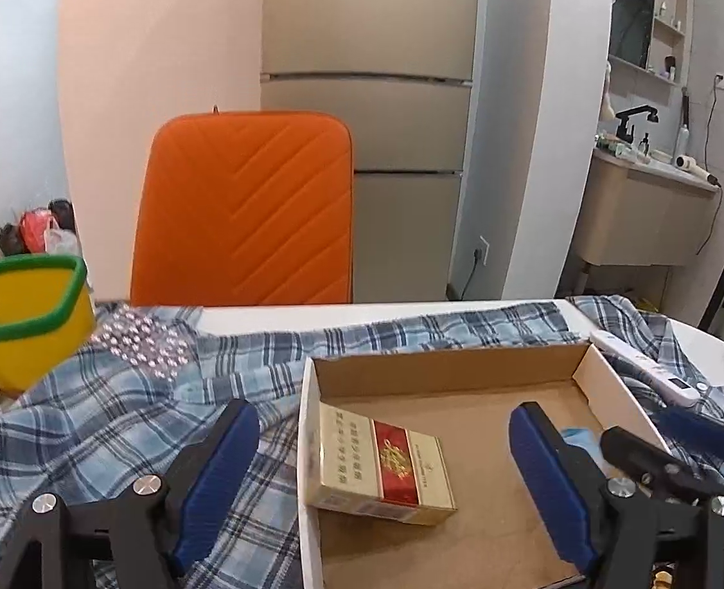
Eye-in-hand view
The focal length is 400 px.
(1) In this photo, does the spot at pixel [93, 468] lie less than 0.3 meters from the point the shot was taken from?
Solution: yes
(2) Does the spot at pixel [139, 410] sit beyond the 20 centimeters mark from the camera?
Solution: yes
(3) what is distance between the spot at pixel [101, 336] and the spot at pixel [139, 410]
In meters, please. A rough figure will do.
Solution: 0.09
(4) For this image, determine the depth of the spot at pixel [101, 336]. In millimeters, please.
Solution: 282
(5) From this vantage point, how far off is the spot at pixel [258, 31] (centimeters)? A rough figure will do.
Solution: 113
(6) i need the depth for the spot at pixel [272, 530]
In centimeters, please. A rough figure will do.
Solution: 20
